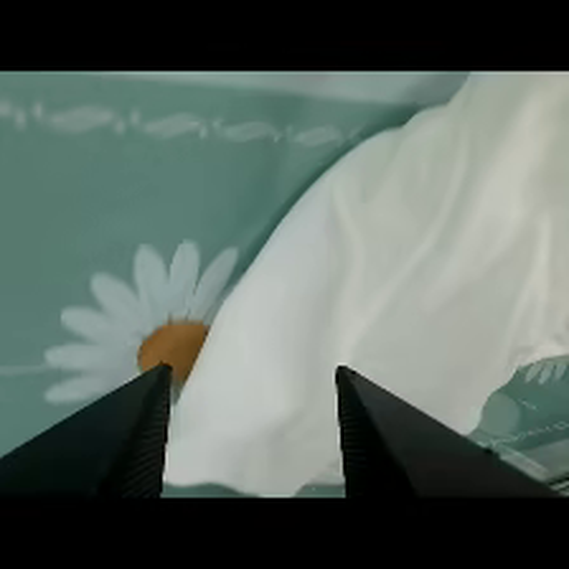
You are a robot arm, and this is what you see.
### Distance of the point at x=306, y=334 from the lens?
31.6 centimetres

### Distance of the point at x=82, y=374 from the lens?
26.5 centimetres

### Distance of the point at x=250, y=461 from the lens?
33.5 centimetres

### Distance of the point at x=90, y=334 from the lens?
25.8 centimetres

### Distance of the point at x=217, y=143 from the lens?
25.3 centimetres

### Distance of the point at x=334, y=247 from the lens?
30.1 centimetres

